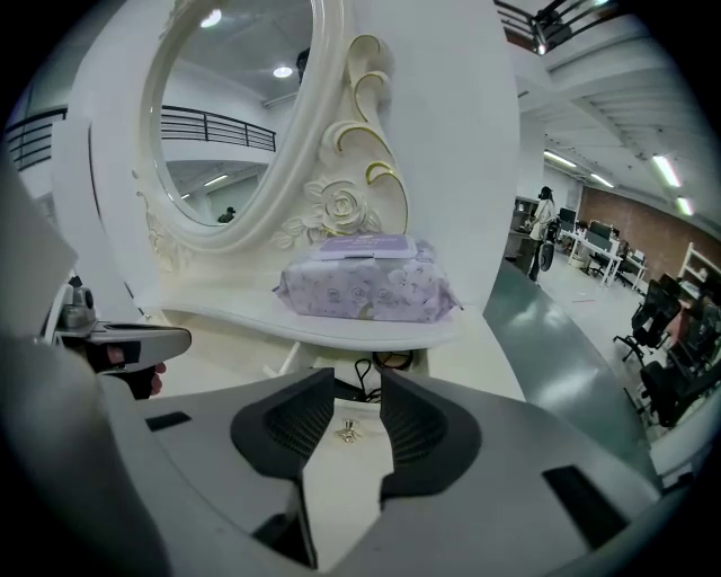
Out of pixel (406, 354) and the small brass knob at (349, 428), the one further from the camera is pixel (406, 354).
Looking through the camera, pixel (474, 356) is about 0.213 m away.
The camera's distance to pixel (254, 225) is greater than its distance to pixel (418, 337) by 0.082 m.
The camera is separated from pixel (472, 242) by 0.249 m.
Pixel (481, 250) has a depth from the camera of 0.254 m.
